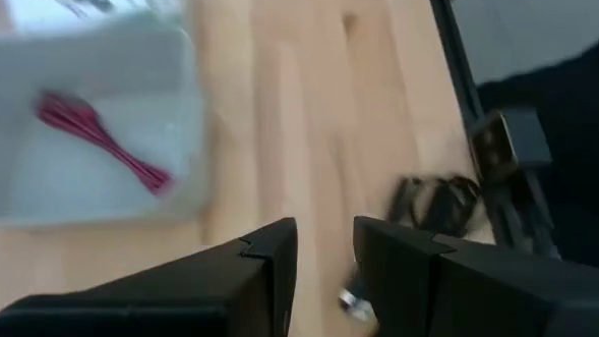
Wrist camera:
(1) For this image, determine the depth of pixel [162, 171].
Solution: Depth: 289 mm.
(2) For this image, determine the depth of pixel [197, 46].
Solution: Depth: 340 mm.
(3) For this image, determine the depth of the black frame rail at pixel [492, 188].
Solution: Depth: 257 mm.
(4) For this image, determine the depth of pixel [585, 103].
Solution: Depth: 298 mm.
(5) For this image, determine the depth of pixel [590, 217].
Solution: Depth: 257 mm.
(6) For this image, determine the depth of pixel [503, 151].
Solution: Depth: 240 mm.
